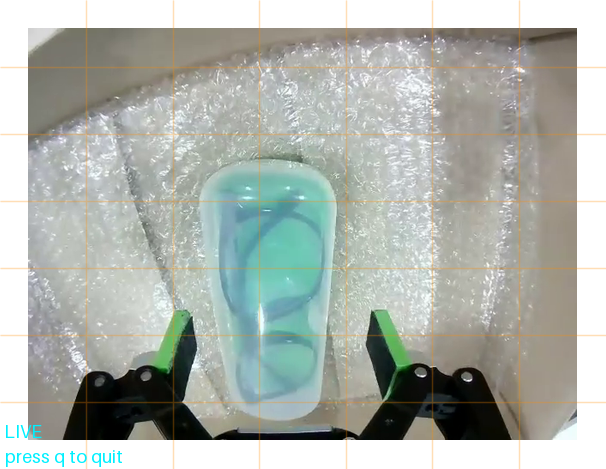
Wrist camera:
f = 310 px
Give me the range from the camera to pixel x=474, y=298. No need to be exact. About 7 inches from the camera.
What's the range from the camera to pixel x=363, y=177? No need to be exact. Pixel x=363, y=177 sits about 6 inches away.
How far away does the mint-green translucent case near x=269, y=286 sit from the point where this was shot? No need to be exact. Around 6 inches.
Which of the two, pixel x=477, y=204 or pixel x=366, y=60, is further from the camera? Pixel x=477, y=204, by depth.
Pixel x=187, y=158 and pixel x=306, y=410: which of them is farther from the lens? Pixel x=306, y=410, I'd say.
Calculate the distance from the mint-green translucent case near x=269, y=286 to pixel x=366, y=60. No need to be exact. They're about 5 inches apart.
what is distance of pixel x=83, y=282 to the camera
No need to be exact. That's 7 inches.
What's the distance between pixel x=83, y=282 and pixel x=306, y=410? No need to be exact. Around 7 inches, point to point.
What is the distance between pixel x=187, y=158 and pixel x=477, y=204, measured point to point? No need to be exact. It comes to 6 inches.
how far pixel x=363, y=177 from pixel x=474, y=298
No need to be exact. 5 inches or so.
